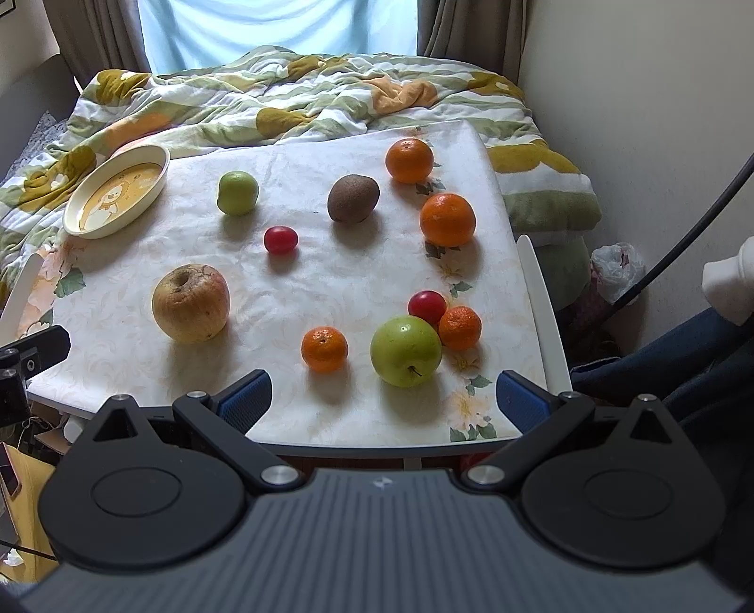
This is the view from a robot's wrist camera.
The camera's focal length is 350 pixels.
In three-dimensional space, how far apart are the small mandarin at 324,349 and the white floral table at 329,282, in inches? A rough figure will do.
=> Close to 3 in.
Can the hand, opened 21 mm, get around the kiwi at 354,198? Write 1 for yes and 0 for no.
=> 0
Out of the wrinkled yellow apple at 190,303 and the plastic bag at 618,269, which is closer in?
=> The nearer one is the wrinkled yellow apple.
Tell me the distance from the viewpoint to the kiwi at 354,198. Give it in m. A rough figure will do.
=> The kiwi at 354,198 sits about 0.35 m away.
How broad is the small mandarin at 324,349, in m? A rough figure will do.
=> 0.04 m wide.
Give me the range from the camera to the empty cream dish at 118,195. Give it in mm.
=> The camera is 405 mm from the empty cream dish at 118,195.
